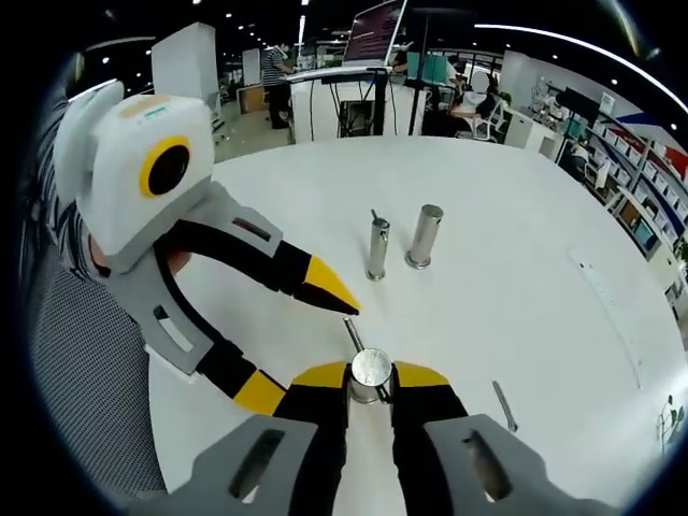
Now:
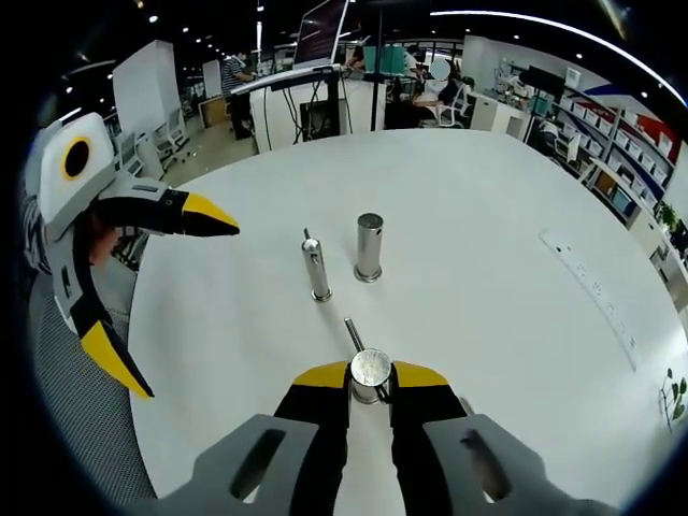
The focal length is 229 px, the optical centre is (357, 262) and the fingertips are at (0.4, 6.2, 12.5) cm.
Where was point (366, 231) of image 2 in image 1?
[428, 219]
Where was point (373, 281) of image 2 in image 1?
[422, 268]
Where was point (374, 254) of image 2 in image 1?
[428, 243]
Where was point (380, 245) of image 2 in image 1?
[435, 235]
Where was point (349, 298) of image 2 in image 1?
[399, 281]
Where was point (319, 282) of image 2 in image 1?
[376, 261]
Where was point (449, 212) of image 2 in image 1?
[488, 218]
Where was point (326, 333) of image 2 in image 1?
[377, 311]
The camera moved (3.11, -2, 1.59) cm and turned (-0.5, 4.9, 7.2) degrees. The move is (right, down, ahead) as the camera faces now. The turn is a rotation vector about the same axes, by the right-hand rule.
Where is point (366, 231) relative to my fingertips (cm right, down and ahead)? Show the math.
Same point in image 1: (428, 219)
Lens distortion: too large to triangulate
Depth by eye ≈ 17.2 cm
Right of the camera = (x − centre x) × depth ÷ focal length = (366 − 357) × 17.2 ÷ 229 = 0.7 cm
Down from the camera = (y − centre y) × depth ÷ focal length = (231 − 262) × 17.2 ÷ 229 = -2.3 cm
Offset = (right, down, depth) − fingertips = (0.7, -2.3, 17.2) − (0.4, 6.2, 12.5) = (0.3, -8.5, 4.7) cm
Would closing now pinch that exact spot? no
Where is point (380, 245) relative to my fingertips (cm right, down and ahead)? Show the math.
Same point in image 1: (435, 235)
Lens distortion: too large to triangulate
Depth by eye ≈ 18.6 cm
Right of the camera = (x − centre x) × depth ÷ focal length = (380 − 357) × 18.6 ÷ 229 = 1.9 cm
Down from the camera = (y − centre y) × depth ÷ focal length = (245 − 262) × 18.6 ÷ 229 = -1.4 cm
Offset = (right, down, depth) − fingertips = (1.9, -1.4, 18.6) − (0.4, 6.2, 12.5) = (1.5, -7.6, 6.1) cm
Would closing now pinch that exact spot? no
